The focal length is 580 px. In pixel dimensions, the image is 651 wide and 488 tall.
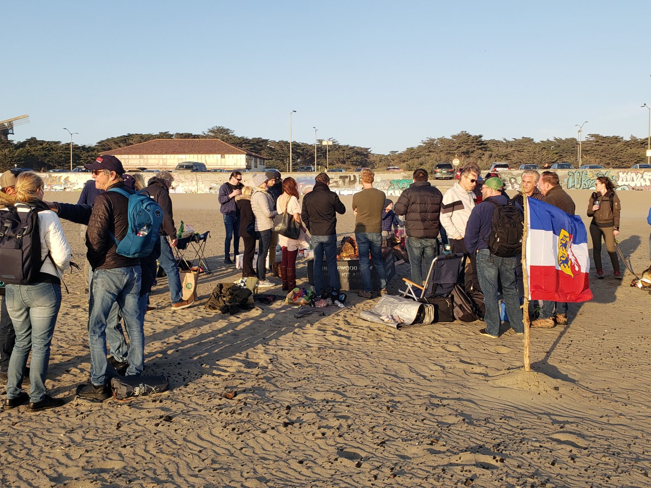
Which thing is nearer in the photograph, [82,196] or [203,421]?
[203,421]

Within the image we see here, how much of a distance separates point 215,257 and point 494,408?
29.4 feet

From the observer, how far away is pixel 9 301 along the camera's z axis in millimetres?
4303

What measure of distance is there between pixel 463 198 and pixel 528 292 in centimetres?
240

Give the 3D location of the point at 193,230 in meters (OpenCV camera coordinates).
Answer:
(-2.06, -0.21, 9.14)

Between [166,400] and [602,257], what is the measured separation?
10.7m

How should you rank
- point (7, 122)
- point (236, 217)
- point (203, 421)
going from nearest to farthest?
1. point (203, 421)
2. point (236, 217)
3. point (7, 122)

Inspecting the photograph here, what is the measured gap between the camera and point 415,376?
5.27m

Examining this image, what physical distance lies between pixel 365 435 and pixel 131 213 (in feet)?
7.87

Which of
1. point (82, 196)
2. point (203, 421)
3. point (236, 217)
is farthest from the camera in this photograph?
point (236, 217)

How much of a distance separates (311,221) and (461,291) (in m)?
2.26

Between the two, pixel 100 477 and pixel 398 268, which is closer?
pixel 100 477

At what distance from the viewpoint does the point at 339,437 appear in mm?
3964

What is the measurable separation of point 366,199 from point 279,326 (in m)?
2.29

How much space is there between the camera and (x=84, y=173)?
38592 millimetres

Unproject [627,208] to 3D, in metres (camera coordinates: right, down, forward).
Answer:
(14.65, -1.75, 27.34)

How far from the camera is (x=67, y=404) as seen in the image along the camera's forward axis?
458 cm

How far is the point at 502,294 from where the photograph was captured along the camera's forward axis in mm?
6722

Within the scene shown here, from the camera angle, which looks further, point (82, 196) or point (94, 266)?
point (82, 196)

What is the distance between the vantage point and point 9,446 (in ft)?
12.7

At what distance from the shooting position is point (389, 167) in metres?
51.8

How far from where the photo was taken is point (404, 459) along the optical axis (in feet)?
11.9

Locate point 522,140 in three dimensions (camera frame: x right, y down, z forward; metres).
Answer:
(23.53, -12.31, 67.83)
